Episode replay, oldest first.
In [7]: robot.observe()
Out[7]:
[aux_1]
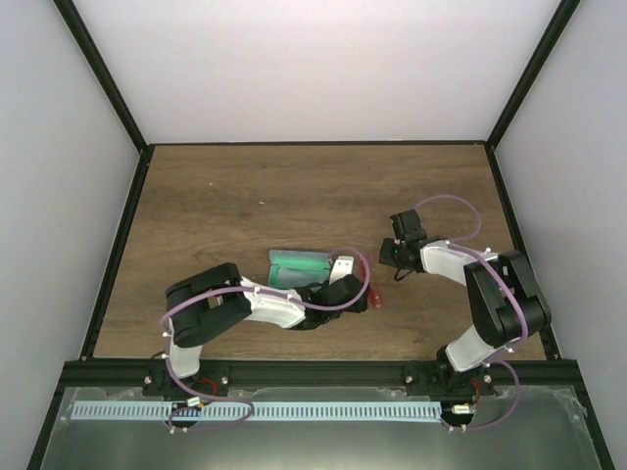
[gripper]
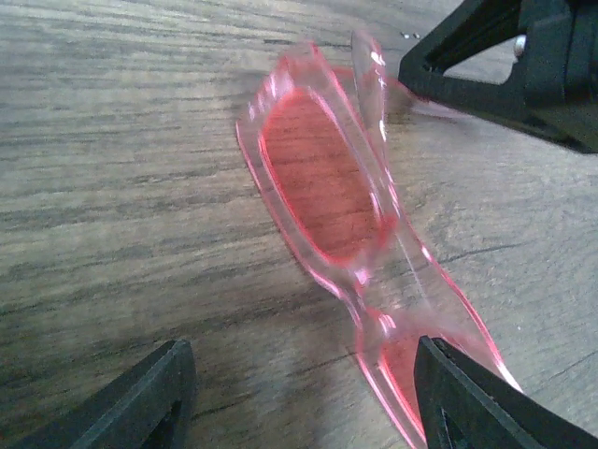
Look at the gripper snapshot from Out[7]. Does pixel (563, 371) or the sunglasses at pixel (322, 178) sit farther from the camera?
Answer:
pixel (563, 371)
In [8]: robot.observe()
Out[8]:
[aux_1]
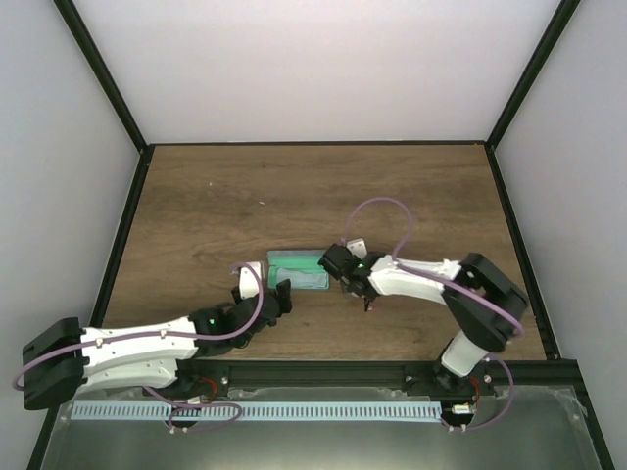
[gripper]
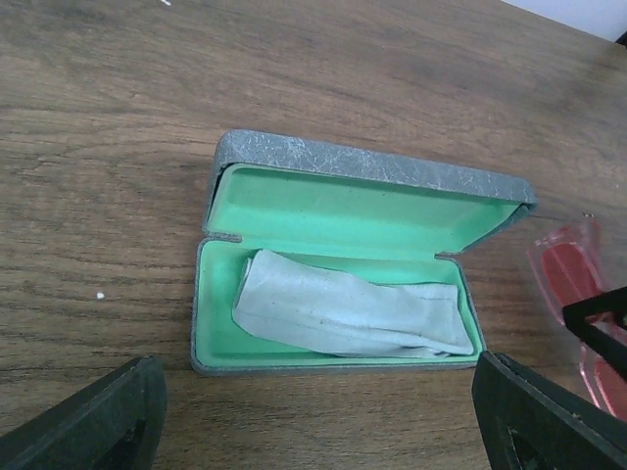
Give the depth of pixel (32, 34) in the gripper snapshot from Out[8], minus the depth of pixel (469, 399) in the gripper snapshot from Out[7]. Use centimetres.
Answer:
17.5 cm
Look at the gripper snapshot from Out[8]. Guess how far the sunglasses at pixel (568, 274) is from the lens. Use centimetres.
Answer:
26.0 cm
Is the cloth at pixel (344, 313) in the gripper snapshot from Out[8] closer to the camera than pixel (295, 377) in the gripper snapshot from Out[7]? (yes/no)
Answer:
no
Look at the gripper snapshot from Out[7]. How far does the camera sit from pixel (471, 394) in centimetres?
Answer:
6.5 cm
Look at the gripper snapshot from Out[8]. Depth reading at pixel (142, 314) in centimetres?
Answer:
18.0 cm
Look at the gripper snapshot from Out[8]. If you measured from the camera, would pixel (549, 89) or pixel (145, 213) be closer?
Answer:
pixel (145, 213)
